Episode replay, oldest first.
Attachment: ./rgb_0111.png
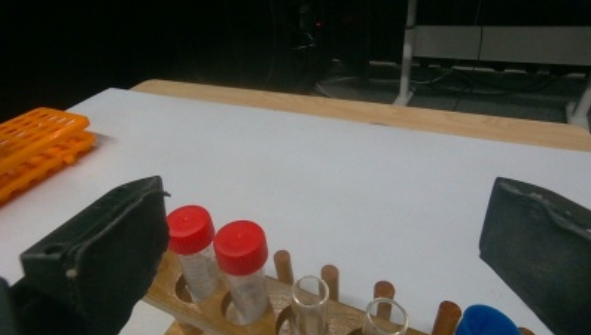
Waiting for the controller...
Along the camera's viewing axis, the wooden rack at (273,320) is 0.145 m out.
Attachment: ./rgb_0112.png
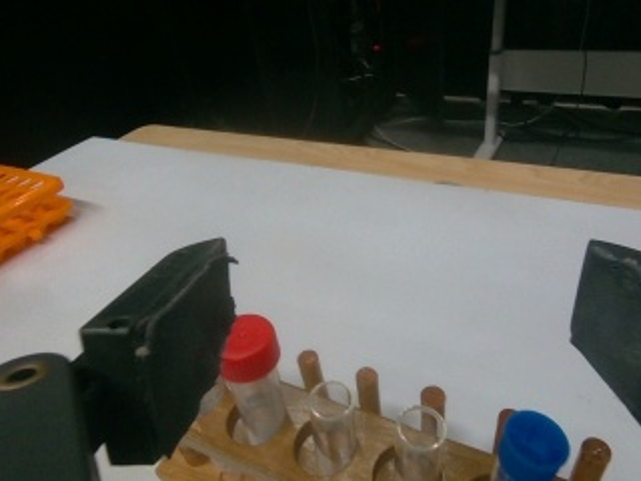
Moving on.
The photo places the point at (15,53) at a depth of 1.156 m.
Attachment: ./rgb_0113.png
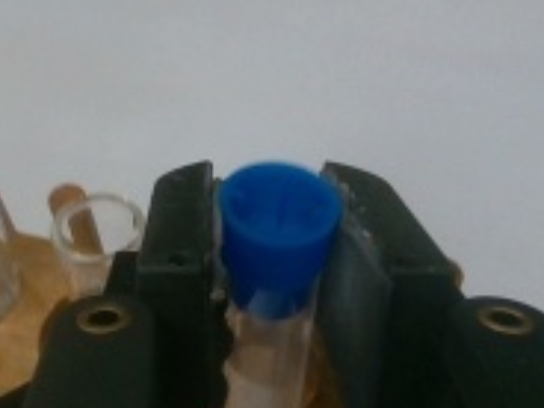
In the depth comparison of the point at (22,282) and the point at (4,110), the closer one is the point at (22,282).
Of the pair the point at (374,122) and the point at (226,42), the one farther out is the point at (226,42).
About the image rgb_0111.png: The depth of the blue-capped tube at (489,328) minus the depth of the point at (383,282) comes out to -0.065 m.
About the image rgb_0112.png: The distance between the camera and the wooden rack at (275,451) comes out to 0.156 m.
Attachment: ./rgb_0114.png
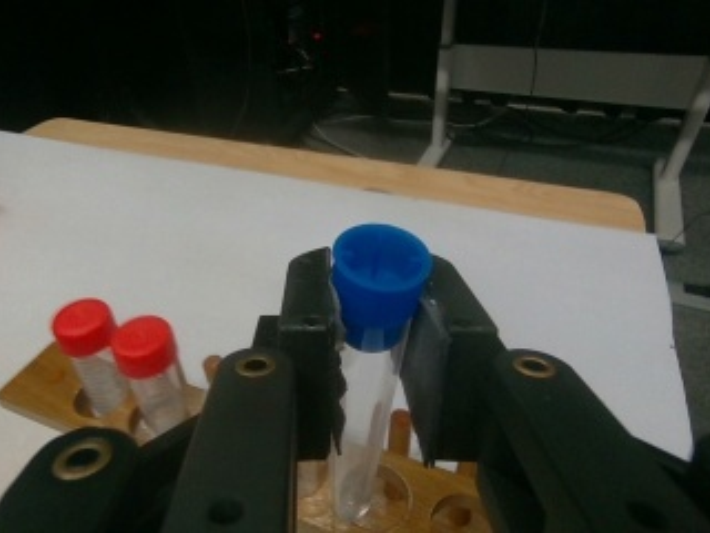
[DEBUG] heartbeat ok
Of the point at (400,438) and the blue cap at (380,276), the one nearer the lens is the blue cap at (380,276).
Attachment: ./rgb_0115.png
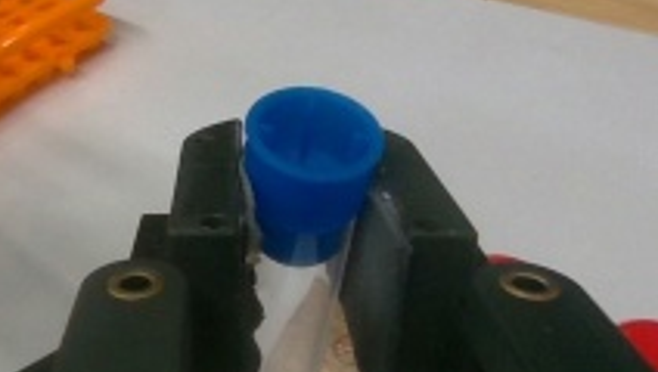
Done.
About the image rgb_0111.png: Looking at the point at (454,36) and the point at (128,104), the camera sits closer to the point at (128,104).
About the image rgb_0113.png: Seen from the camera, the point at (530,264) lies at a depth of 0.229 m.
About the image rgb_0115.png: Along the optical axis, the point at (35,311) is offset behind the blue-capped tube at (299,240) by 0.220 m.
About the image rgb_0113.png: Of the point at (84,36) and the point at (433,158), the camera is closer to the point at (433,158).
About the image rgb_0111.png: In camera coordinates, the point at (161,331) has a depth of 0.235 m.
